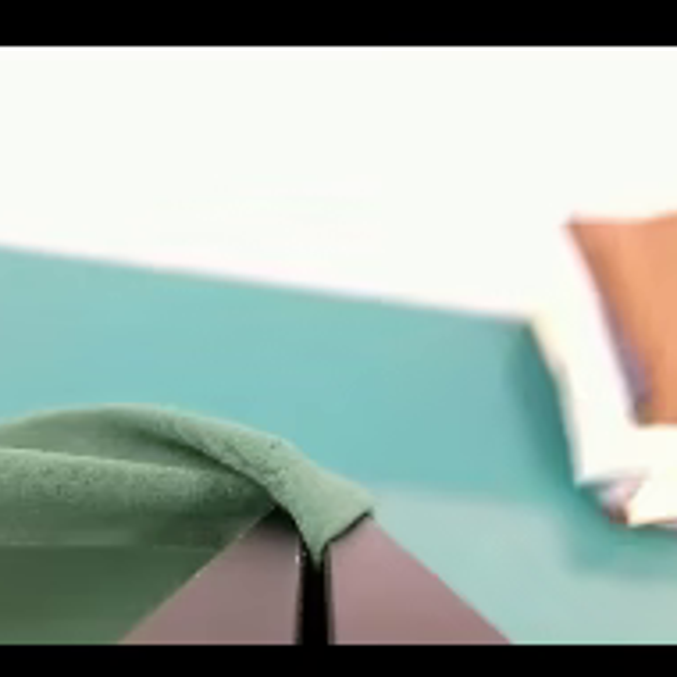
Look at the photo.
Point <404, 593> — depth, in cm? About 11.8 centimetres
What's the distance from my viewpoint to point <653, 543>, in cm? About 30.5 centimetres
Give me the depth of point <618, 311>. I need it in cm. About 28.9 centimetres
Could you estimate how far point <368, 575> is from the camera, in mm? About 126 millimetres
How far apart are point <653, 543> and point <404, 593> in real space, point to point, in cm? About 21.8 centimetres
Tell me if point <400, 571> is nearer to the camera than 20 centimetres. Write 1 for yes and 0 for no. 1
